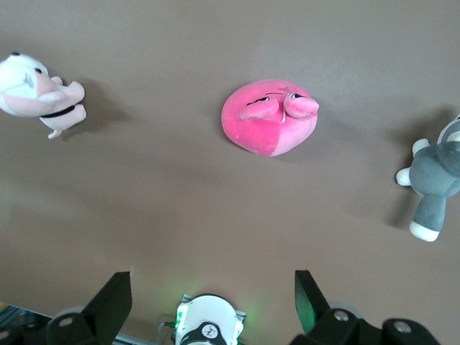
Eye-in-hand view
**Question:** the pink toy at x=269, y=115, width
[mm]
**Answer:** Around 173 mm across.

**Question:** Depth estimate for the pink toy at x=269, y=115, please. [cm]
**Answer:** Approximately 45.7 cm.

